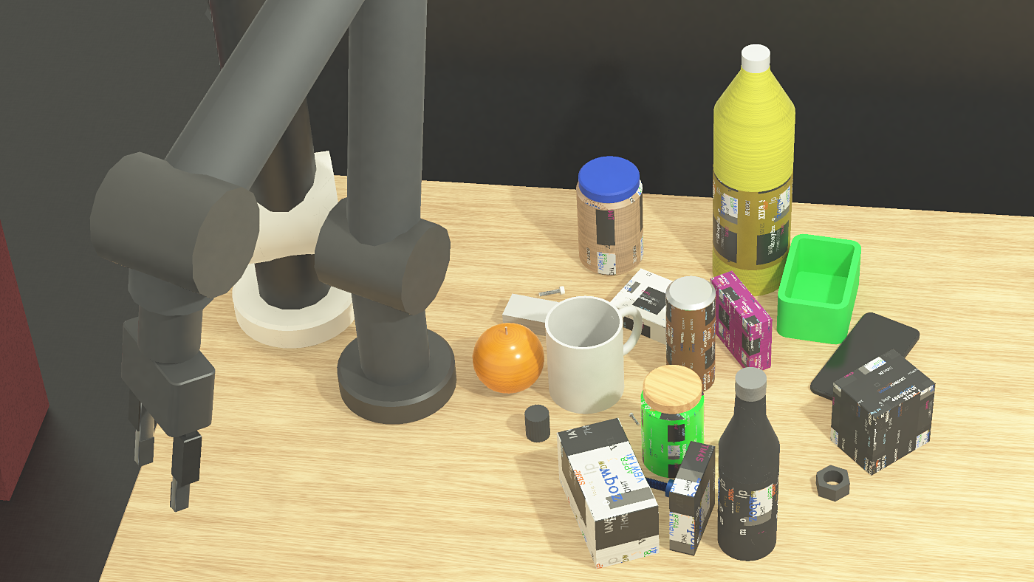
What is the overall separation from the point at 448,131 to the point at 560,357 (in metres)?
0.626

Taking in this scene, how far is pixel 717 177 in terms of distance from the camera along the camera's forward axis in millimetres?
2551

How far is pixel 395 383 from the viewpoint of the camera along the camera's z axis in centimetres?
250.4

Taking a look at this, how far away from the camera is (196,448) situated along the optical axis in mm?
2090

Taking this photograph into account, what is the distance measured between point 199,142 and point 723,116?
0.710 metres

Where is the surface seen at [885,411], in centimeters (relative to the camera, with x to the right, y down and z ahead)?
(37.6, 12.3, 236.9)

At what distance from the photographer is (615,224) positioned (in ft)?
8.573

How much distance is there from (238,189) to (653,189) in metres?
1.149

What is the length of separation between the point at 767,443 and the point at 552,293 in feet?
1.547

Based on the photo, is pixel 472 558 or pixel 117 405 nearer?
pixel 472 558

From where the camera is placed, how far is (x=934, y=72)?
2.830 metres

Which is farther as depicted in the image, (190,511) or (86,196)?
(86,196)

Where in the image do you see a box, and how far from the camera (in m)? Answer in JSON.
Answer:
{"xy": [692, 498], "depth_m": 2.296}

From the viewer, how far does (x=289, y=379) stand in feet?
8.444

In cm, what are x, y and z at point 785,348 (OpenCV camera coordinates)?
(29.8, 6.4, 256.9)

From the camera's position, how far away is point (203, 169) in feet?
6.472

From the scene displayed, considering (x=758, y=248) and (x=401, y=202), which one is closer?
(x=401, y=202)

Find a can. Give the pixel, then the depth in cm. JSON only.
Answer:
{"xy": [691, 326], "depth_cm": 245.0}

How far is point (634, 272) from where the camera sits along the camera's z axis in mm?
2674
